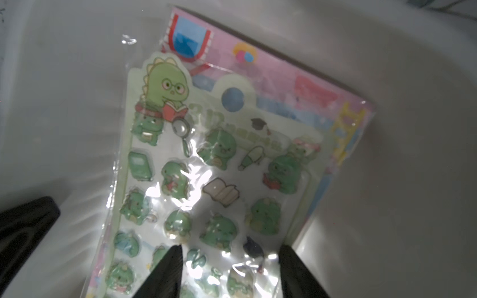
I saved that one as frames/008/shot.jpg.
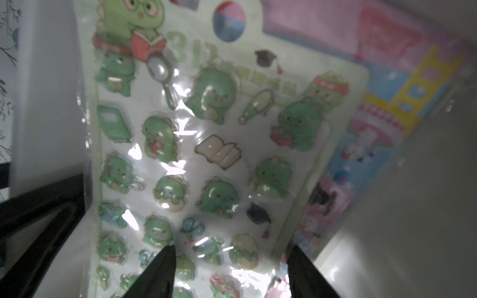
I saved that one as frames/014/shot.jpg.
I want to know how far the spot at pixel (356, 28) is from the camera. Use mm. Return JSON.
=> {"estimate_mm": 63}
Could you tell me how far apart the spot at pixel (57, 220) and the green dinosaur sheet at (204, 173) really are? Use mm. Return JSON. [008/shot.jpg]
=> {"estimate_mm": 95}
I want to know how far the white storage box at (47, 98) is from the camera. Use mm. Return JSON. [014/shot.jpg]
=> {"estimate_mm": 75}
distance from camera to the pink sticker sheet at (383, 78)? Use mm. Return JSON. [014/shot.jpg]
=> {"estimate_mm": 68}
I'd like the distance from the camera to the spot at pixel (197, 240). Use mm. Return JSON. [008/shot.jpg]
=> {"estimate_mm": 99}
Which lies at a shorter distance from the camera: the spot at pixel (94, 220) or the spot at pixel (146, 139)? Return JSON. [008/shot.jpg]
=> {"estimate": "spot at pixel (146, 139)"}
